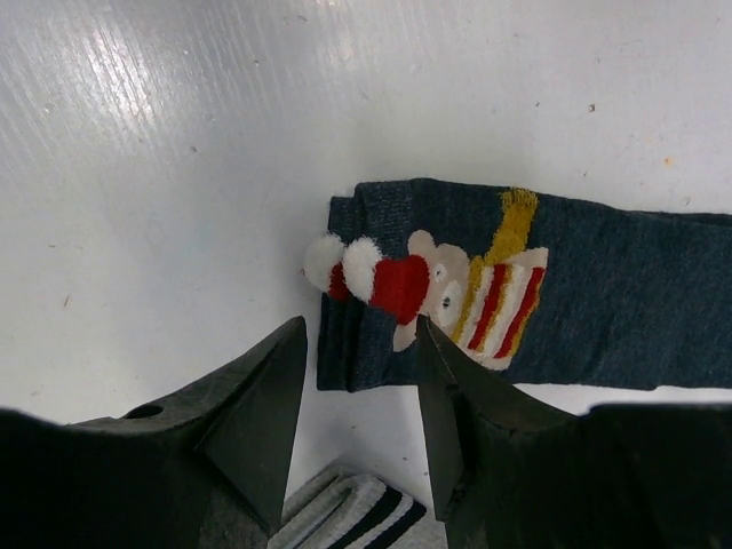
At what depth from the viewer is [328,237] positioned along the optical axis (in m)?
0.16

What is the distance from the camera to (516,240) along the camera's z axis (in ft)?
0.55

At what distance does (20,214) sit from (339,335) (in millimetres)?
113

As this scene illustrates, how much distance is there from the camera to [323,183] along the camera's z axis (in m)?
0.16

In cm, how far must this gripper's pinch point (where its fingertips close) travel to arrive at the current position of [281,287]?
3.8

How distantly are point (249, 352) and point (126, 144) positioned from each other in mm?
84

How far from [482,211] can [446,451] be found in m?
0.10

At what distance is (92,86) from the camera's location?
137 mm

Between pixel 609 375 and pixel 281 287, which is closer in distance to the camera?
pixel 281 287

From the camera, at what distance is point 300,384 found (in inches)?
5.51

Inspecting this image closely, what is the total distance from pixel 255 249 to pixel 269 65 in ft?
0.20

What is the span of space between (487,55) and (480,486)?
14.6 cm

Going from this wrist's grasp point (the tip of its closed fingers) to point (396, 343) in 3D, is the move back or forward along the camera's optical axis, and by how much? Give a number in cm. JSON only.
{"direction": "forward", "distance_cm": 2.7}

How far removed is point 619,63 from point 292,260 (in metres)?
0.14

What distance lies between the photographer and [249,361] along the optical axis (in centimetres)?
10.4

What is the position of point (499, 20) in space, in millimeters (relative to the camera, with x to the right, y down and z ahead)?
(43, -87, 154)

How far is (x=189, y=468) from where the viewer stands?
5.9 centimetres

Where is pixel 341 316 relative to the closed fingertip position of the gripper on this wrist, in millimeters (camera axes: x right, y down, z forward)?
(-7, -2, 20)

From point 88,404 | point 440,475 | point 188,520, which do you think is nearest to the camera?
point 188,520

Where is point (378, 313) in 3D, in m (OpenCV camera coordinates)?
(0.001, 0.015, 0.165)

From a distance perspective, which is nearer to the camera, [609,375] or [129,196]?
[129,196]

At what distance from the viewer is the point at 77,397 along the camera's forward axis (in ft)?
0.55

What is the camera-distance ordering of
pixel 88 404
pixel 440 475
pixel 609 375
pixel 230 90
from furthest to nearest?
pixel 609 375 → pixel 88 404 → pixel 230 90 → pixel 440 475

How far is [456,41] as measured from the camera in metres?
0.15

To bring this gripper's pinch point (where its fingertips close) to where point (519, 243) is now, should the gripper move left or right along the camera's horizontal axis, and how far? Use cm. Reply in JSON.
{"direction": "right", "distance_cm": 5.9}

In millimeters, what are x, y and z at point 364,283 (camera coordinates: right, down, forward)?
(-4, 4, 159)

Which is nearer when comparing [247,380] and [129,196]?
[247,380]
